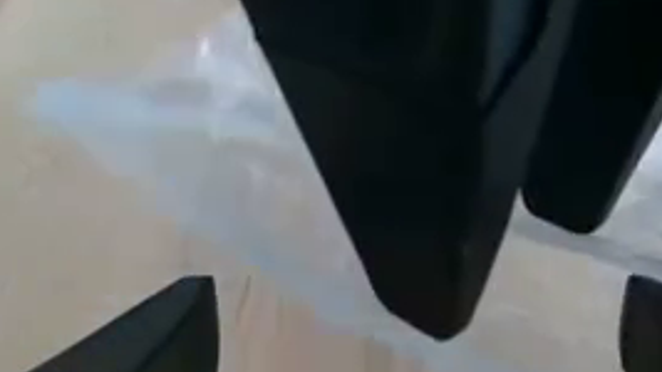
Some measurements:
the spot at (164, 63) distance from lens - 21.7 centimetres.
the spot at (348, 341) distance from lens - 19.3 centimetres.
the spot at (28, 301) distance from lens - 17.7 centimetres.
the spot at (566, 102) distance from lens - 11.4 centimetres.
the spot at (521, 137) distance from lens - 7.8 centimetres.
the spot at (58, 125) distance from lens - 20.0 centimetres.
